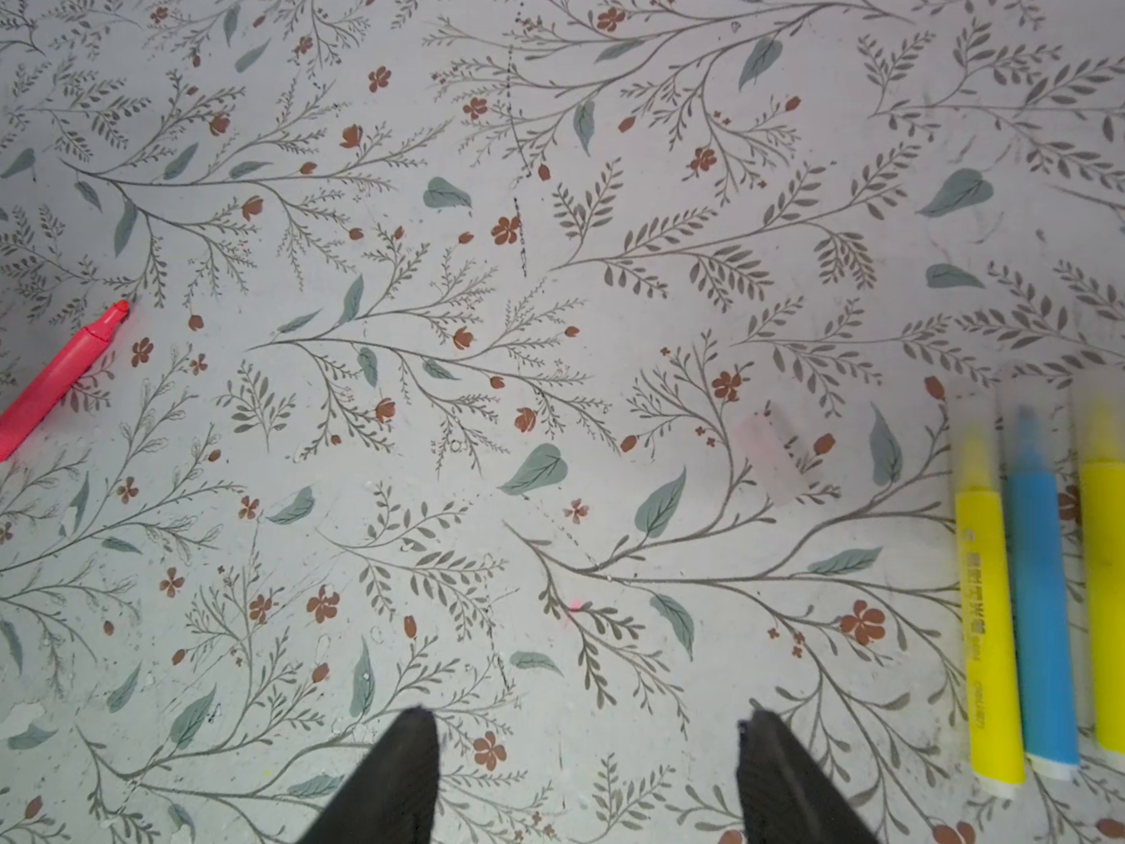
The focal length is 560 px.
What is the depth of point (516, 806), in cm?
23.3
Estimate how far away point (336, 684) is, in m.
0.262
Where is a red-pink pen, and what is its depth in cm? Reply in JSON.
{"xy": [8, 431], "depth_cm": 33.2}
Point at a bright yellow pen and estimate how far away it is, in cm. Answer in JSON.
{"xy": [974, 449], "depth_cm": 22.2}
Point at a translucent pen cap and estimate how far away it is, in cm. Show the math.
Pixel: (1097, 387)
Opposite edges: (1096, 368), (1103, 461)
Span in pixels = √((1103 − 1096)² + (461 − 368)²) = 93 px
Physical span ≈ 3.4 cm
Depth = focal length × physical span / span in pixels = 560 × 3.4 / 93 = 20.5 cm
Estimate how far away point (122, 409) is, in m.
0.330
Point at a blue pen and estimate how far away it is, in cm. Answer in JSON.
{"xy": [1024, 393], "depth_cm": 22.7}
